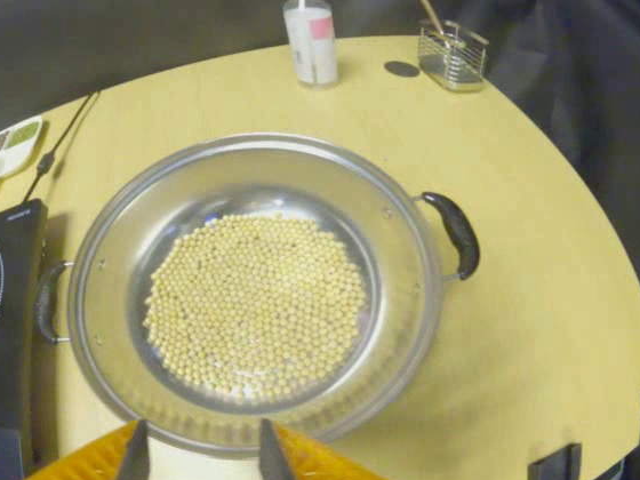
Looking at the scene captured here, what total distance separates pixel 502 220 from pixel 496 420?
0.235 meters

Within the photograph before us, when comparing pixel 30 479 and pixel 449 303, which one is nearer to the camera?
pixel 30 479

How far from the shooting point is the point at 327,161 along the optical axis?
325 mm

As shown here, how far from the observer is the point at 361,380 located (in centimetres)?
26.5

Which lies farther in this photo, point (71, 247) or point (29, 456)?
point (71, 247)

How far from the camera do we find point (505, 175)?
42.5 centimetres

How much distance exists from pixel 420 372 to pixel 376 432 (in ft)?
0.225

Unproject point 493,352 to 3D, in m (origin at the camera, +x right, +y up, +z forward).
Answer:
(0.171, -0.109, 0.304)

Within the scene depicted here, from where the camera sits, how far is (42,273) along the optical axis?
341 mm

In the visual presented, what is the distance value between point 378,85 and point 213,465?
58.6 cm

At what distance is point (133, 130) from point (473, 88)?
1.759 feet

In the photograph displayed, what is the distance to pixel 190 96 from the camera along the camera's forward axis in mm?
515

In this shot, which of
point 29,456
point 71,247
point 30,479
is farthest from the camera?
point 71,247

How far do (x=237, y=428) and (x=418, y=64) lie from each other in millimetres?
633

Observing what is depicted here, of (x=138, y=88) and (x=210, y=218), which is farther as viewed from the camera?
(x=138, y=88)

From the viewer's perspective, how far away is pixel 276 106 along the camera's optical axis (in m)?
0.490

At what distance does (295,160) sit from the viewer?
13.28 inches

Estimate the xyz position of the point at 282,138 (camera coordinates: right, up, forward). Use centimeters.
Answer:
(-3.0, 10.7, 33.0)

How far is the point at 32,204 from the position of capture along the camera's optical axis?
1.091ft

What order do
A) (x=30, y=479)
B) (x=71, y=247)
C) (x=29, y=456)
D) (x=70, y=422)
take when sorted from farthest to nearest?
(x=71, y=247) → (x=70, y=422) → (x=29, y=456) → (x=30, y=479)

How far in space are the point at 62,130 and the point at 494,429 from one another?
0.761 metres

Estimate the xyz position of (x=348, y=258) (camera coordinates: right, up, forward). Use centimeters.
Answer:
(2.7, -1.9, 34.3)

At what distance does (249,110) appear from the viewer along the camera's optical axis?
0.487m
